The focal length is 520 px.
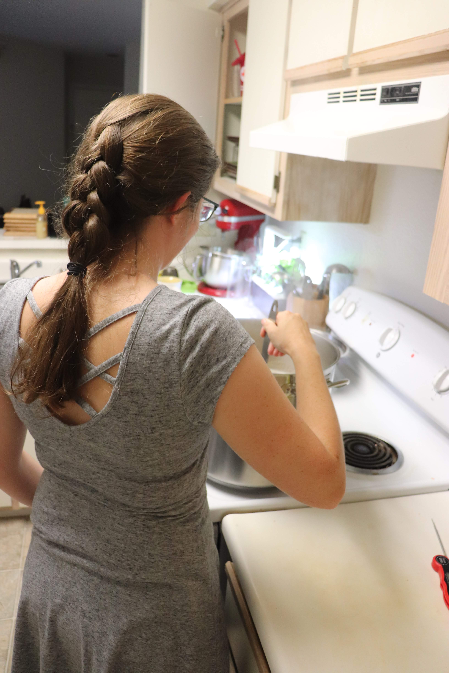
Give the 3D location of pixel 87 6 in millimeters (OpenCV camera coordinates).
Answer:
(-645, -1559, 2455)

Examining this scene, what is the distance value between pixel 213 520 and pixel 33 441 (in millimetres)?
1305

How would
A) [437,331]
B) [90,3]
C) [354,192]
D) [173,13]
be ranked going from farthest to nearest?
1. [90,3]
2. [173,13]
3. [354,192]
4. [437,331]

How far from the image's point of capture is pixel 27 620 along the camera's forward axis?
822mm

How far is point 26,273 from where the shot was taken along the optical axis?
2533 millimetres

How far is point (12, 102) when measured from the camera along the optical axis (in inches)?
107

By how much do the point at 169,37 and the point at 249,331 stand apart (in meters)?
1.38

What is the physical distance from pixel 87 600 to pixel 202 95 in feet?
6.66

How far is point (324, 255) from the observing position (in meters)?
1.93

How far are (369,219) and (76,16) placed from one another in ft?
6.20

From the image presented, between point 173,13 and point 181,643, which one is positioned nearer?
point 181,643

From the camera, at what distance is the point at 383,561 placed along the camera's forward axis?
2.86ft

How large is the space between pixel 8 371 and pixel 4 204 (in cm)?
255

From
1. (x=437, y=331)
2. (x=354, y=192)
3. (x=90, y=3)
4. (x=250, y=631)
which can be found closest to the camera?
(x=250, y=631)

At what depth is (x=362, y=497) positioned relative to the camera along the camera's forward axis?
3.38 ft

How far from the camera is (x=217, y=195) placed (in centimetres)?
249

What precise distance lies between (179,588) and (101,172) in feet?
1.90

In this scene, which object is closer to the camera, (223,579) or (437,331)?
(223,579)

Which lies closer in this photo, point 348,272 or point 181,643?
point 181,643

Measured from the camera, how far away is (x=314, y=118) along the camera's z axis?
1.30m

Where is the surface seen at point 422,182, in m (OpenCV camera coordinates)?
(0.52, -0.41, 1.38)

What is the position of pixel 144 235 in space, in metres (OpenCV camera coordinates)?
(-0.10, -0.13, 0.68)

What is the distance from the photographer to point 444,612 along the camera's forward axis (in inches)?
30.4
